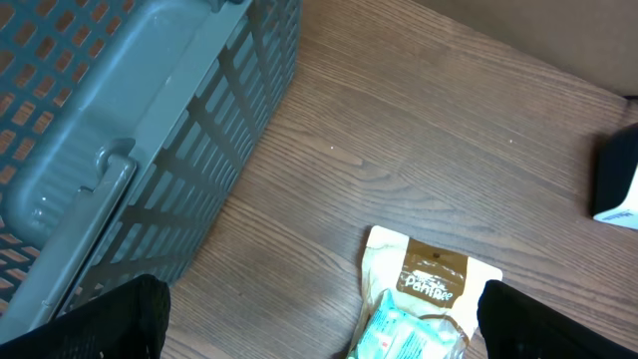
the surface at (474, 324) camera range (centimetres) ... 35.5
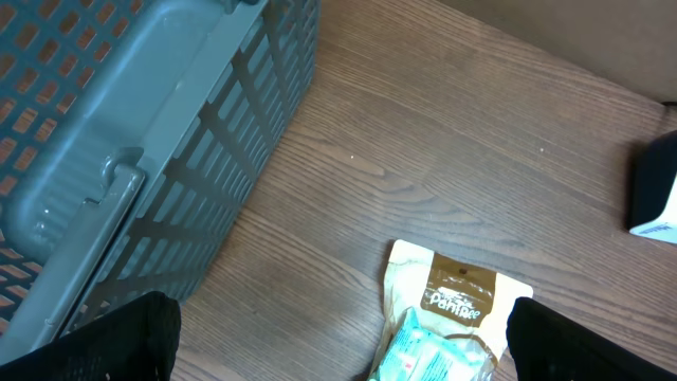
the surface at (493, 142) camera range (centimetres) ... 43.2
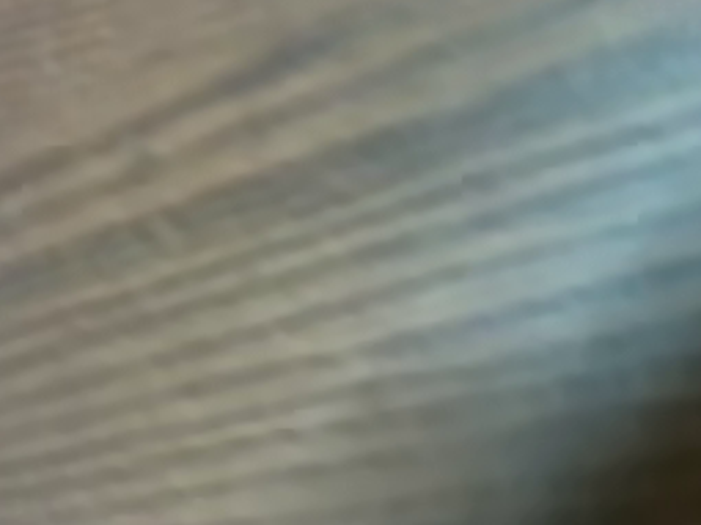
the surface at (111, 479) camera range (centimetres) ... 20.3
